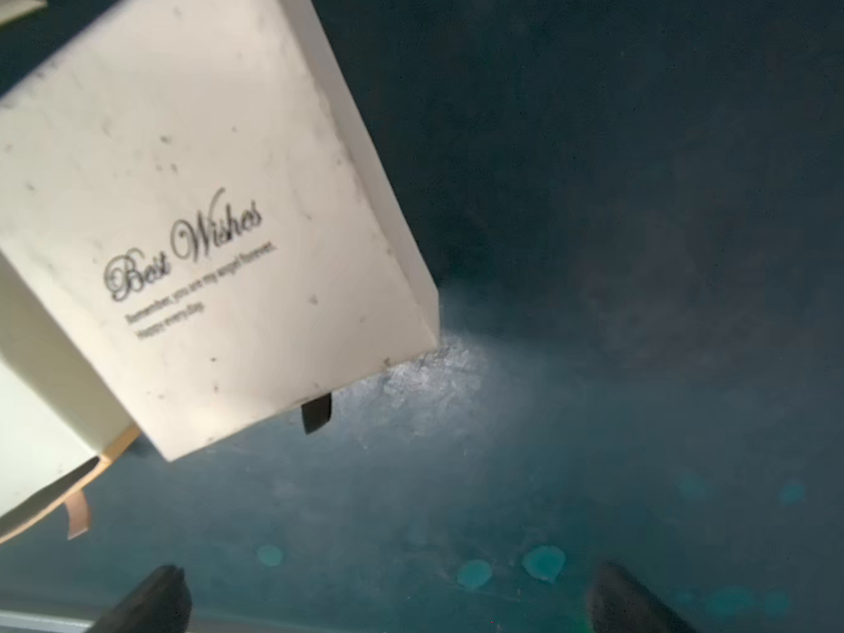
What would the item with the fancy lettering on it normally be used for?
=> Holding a gift
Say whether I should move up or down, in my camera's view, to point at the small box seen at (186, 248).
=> up
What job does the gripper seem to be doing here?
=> Probably handling or moving boxes
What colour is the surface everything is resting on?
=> Dark blue-green
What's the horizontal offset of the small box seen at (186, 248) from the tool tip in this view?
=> left 37 mm
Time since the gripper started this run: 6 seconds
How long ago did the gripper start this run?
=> 6 seconds
